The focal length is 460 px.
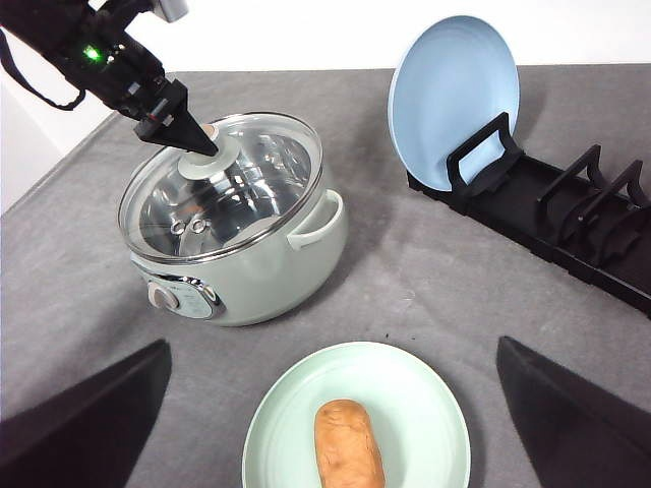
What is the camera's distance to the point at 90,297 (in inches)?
25.34

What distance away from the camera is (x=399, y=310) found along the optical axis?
50.7 centimetres

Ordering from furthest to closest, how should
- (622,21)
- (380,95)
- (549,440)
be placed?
(380,95), (622,21), (549,440)

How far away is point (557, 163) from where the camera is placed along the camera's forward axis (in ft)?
1.937

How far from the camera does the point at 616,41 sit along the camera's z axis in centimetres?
67.4

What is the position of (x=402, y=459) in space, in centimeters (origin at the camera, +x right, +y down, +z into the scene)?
(5.9, 18.9, 40.4)

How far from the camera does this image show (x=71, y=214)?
31.02 inches

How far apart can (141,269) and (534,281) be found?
41.5 cm

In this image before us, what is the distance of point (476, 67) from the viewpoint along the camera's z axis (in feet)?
1.852

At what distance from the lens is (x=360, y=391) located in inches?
17.76

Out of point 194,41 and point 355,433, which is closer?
point 355,433

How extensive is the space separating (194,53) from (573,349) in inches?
36.94

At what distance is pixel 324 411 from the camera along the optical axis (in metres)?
0.404

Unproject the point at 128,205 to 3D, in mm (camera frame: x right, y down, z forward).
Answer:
(-237, -42, 532)

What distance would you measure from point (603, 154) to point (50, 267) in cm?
79.7

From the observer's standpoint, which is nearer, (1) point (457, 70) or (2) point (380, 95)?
(1) point (457, 70)

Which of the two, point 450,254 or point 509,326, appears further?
point 450,254

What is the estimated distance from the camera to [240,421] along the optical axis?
469mm

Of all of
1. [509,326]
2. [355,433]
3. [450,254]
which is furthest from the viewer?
[450,254]

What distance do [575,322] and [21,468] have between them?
18.74 inches

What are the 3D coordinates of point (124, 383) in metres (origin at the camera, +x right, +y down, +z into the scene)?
(-0.044, 0.029, 0.096)

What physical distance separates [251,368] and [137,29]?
87.2cm

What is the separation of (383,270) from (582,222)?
0.214m
